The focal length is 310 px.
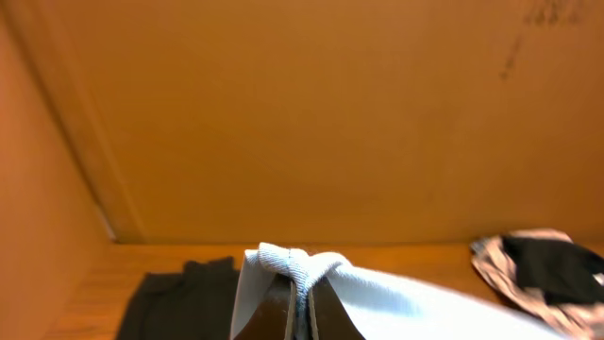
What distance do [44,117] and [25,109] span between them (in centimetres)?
4.8

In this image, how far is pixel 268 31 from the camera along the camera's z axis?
1.780 ft

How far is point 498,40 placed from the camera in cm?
56.1

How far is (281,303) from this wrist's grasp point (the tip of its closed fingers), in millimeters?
28

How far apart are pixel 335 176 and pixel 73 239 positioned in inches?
26.22

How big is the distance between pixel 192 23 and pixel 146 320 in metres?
0.64

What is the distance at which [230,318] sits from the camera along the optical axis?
70.0 cm

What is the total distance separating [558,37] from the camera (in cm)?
56.3

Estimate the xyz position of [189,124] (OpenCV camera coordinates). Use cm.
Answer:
(-24.5, -10.1, 65.9)

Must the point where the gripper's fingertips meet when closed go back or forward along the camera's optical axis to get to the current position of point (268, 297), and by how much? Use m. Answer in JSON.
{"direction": "back", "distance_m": 0.024}

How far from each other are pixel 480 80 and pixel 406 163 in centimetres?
23.4

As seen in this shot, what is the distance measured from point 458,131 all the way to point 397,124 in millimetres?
144

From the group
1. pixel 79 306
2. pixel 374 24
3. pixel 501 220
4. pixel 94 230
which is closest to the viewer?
pixel 374 24

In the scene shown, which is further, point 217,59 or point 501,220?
point 501,220

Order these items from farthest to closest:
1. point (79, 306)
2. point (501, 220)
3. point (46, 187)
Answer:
point (501, 220) > point (79, 306) > point (46, 187)

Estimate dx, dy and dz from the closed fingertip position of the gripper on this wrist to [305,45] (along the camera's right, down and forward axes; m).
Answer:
(0.005, -0.262, 0.463)

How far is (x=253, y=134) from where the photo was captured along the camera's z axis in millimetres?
676

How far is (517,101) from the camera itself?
644mm

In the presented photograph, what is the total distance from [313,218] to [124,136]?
1.661 ft

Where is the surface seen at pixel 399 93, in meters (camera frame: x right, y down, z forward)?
(0.196, -0.158, 0.620)

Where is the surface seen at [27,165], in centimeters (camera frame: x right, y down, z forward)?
(-54.8, -1.1, 60.4)

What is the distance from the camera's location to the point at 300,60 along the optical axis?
1.887 feet

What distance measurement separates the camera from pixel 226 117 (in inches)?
25.58

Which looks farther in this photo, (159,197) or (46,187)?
(159,197)

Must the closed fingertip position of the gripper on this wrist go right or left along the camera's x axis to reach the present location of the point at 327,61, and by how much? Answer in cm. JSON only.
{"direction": "right", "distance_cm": 4.8}

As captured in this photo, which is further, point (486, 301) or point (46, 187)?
point (486, 301)

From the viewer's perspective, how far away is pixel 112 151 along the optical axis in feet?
2.30
